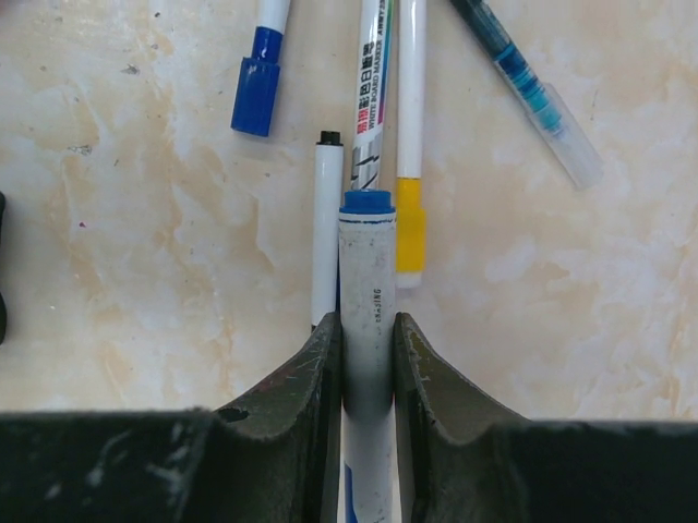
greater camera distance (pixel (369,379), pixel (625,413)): pixel (625,413)
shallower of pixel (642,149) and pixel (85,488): pixel (85,488)
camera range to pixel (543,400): 9 inches
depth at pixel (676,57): 8 inches
